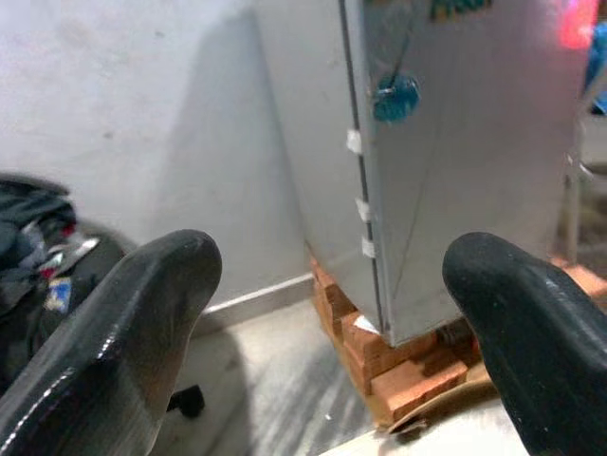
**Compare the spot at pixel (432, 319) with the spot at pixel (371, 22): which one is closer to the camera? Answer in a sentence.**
The spot at pixel (371, 22) is closest.

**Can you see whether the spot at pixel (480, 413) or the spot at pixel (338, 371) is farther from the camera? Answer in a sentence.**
The spot at pixel (338, 371) is further away.

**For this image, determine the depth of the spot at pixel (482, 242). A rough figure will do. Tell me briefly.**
9 cm from the camera.

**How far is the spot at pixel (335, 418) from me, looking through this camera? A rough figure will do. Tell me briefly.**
Approximately 90 cm.

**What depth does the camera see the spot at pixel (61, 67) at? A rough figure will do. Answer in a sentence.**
The depth is 80 cm.

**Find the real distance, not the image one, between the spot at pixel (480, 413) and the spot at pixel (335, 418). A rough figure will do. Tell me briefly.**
Around 32 cm.

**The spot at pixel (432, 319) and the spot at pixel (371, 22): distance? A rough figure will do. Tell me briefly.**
Roughly 56 cm in a straight line.

